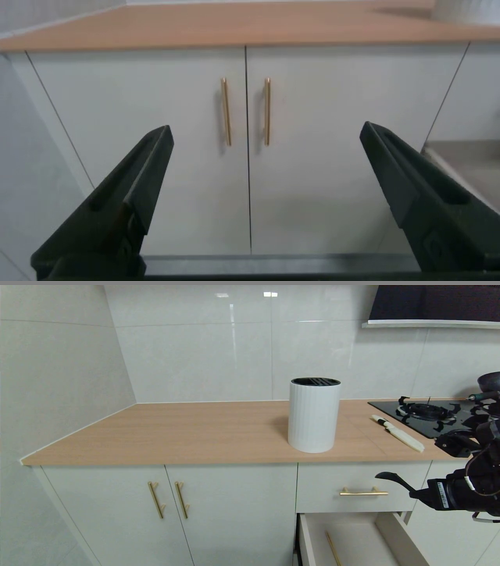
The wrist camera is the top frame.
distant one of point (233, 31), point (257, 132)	point (257, 132)
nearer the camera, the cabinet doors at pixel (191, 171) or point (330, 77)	point (330, 77)
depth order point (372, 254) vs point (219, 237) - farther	point (372, 254)
